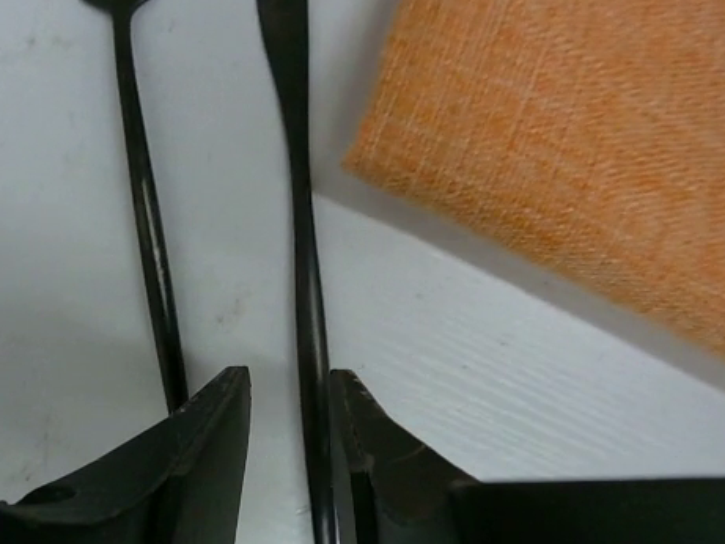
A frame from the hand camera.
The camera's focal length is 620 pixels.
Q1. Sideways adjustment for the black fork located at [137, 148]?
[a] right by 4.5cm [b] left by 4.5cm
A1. [b]

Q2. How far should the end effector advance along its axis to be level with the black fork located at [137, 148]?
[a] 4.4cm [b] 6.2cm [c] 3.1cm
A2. [b]

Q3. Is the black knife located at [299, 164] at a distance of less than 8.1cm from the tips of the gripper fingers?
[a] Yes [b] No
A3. [a]

